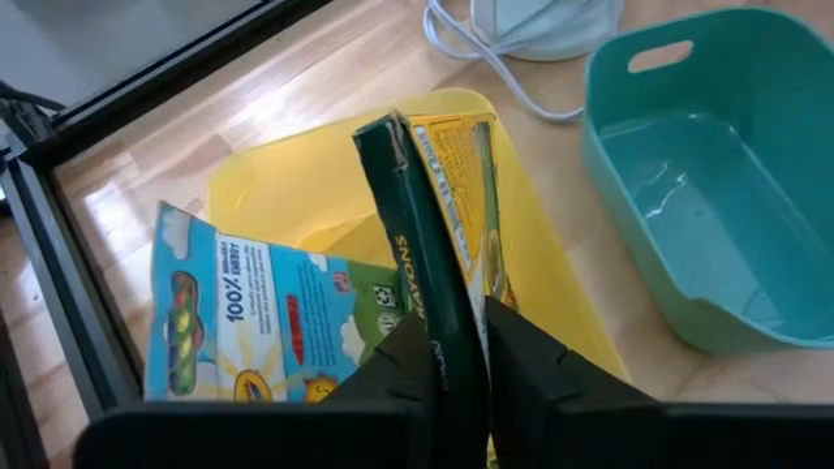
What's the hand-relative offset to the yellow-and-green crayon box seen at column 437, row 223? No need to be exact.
left 7 mm, then up 33 mm, then back 28 mm
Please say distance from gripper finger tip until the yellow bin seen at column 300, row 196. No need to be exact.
162 mm
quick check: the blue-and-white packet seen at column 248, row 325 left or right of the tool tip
left
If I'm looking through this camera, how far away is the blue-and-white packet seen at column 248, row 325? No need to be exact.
135 mm
